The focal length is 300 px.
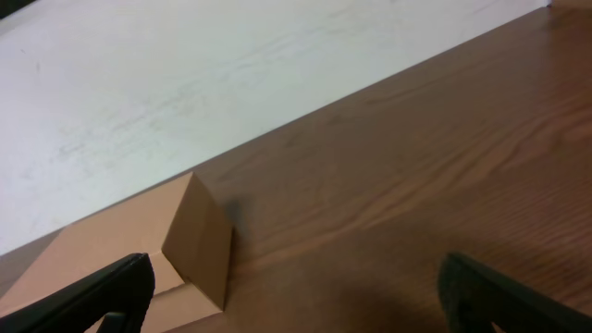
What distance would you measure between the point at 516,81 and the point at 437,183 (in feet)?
0.73

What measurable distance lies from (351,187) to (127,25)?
44.8 cm

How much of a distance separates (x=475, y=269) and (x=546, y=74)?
0.46 meters

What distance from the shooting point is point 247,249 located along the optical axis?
0.37 metres

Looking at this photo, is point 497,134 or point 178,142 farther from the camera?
point 178,142

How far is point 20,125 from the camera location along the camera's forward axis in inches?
21.66

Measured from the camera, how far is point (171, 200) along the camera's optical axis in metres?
0.33

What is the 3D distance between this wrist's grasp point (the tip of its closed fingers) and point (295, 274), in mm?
228

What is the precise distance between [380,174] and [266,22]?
0.34 metres

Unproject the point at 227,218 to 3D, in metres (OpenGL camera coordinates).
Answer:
(-0.091, -0.074, -0.413)

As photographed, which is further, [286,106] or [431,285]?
[286,106]

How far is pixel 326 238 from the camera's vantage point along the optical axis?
1.089 feet

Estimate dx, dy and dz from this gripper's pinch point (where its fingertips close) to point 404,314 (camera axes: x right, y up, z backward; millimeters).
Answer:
(87, -82, -138)

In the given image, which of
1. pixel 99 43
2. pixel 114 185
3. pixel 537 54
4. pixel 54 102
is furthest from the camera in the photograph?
pixel 114 185

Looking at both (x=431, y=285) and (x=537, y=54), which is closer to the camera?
(x=431, y=285)

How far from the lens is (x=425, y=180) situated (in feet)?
1.11

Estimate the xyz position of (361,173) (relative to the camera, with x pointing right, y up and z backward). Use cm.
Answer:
(9.0, -1.1, -39.6)

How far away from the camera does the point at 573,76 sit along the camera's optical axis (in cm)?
37.5

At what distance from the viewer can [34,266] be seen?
32.8 cm

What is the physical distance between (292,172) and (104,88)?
377 mm

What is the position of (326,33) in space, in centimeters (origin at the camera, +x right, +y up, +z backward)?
(6.0, 24.1, -54.7)

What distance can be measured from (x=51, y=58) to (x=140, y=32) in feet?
0.52

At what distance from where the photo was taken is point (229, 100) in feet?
1.91

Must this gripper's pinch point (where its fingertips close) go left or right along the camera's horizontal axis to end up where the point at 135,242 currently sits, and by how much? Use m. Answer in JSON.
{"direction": "left", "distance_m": 0.149}

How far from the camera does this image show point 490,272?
0.247 feet

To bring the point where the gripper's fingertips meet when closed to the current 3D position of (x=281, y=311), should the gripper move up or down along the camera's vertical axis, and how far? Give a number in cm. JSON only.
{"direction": "down", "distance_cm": 10.2}

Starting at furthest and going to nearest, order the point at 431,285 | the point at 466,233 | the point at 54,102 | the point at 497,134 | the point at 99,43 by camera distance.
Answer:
the point at 54,102 → the point at 99,43 → the point at 497,134 → the point at 466,233 → the point at 431,285
